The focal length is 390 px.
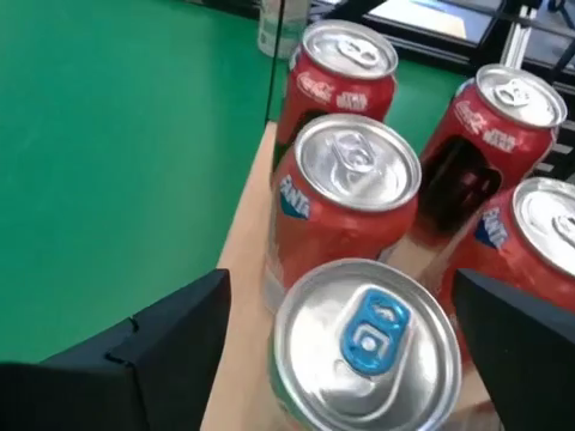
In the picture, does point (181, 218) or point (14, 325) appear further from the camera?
point (181, 218)

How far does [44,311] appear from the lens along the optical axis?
0.272m

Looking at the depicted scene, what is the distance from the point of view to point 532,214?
161 millimetres

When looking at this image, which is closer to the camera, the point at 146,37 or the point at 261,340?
the point at 261,340

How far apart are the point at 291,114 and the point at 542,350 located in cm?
18.8

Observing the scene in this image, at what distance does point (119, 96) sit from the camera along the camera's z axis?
411 mm

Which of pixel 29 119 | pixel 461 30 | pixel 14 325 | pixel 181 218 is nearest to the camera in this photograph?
pixel 14 325

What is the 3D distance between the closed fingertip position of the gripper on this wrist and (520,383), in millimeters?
48

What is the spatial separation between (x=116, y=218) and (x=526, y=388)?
1.030 feet

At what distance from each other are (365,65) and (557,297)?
0.146m

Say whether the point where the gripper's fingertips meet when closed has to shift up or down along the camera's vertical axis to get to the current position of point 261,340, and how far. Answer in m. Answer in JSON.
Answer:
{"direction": "down", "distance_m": 0.056}

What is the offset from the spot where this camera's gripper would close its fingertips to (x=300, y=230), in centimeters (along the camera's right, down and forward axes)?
(-1.0, -1.4, 5.7)

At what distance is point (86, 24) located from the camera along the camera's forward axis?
1.567 feet

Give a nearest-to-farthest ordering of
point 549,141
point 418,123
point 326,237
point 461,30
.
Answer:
1. point 326,237
2. point 549,141
3. point 418,123
4. point 461,30

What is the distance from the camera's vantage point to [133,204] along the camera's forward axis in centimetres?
33.5

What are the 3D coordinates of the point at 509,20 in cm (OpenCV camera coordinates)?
(28.8, -25.2, 48.6)

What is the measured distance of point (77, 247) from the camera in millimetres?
304

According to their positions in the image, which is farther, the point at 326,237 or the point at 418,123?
the point at 418,123

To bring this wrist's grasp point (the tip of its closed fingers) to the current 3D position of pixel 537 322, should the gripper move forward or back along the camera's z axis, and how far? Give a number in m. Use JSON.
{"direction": "back", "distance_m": 0.038}

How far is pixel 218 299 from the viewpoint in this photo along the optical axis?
95 millimetres

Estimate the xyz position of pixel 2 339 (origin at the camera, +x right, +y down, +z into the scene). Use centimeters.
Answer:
(-18.4, 8.1, 25.8)

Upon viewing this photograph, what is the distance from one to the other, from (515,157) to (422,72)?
37.7cm

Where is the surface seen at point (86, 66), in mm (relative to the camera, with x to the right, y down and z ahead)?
(-218, -162, 431)

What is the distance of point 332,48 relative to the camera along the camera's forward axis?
0.215 metres

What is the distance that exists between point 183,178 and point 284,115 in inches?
6.02

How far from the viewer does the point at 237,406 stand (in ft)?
0.699

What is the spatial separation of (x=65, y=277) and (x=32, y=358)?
0.059 m
